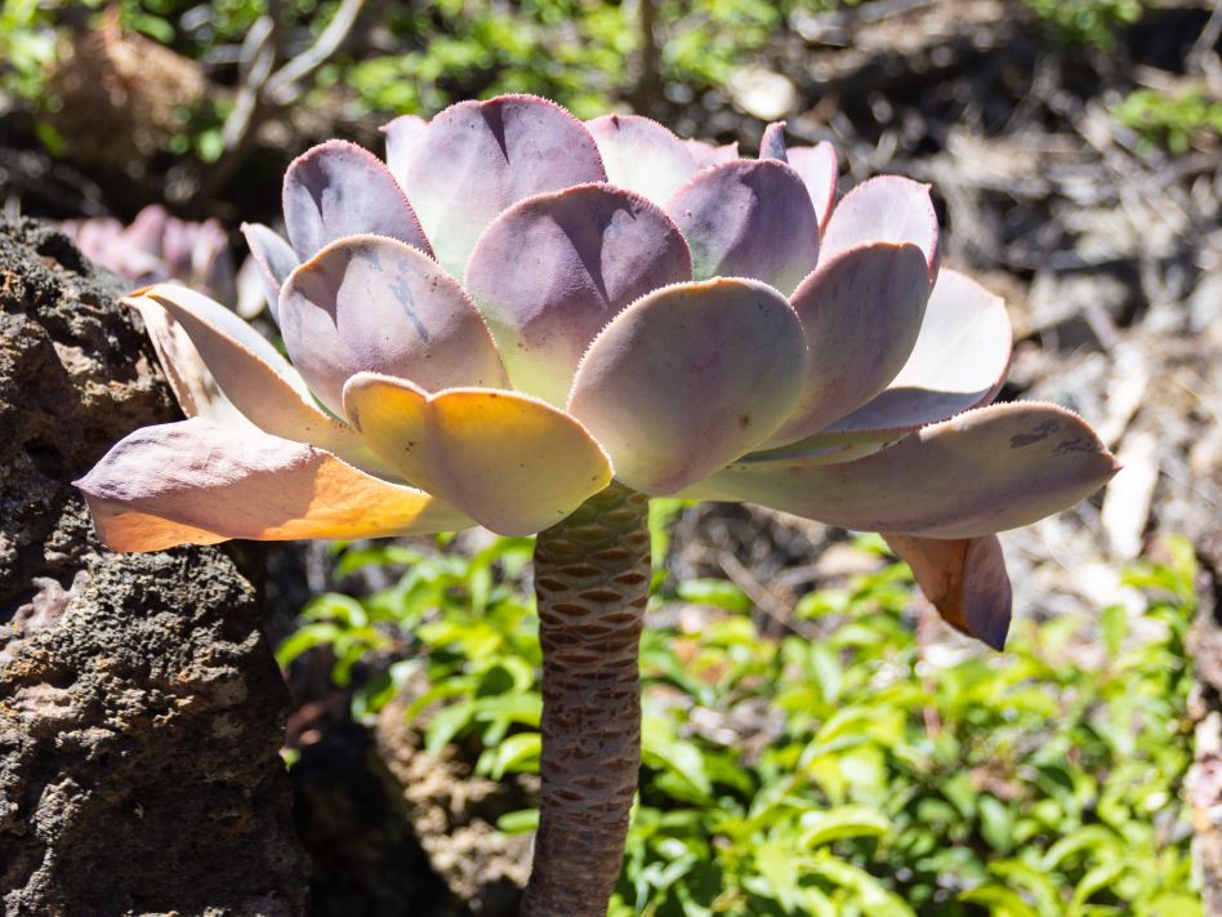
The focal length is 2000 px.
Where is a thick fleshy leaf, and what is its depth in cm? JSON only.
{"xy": [937, 477], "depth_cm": 38.7}
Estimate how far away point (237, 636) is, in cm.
44.5
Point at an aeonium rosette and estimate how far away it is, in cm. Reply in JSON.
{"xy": [597, 355], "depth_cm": 36.1}
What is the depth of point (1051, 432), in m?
0.382
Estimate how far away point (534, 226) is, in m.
0.372
